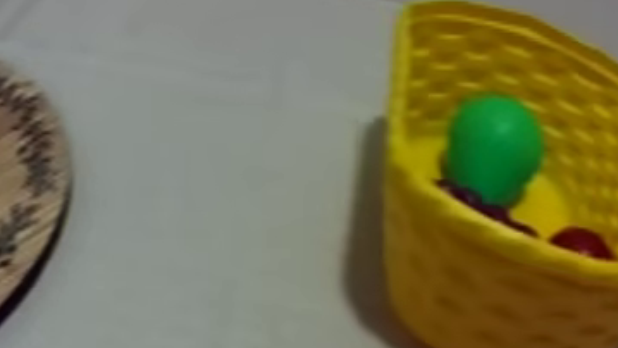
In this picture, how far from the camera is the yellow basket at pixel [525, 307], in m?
0.265 metres

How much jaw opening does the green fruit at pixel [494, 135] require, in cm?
5.7 centimetres

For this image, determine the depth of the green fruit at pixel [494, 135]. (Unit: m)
0.373 metres

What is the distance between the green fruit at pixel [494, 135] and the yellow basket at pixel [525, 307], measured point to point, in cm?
14.3 centimetres

